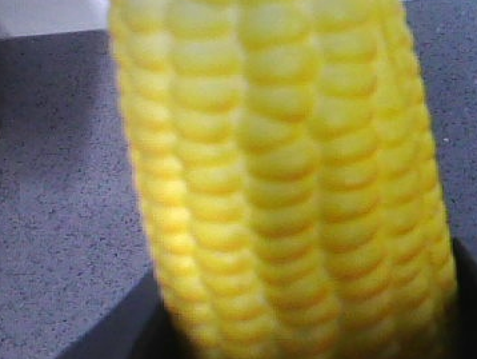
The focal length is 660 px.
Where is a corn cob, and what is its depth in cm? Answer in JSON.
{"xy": [273, 108], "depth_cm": 8.1}
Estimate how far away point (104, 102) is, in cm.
55.6
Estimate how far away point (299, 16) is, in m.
0.079
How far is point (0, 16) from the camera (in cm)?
59.6
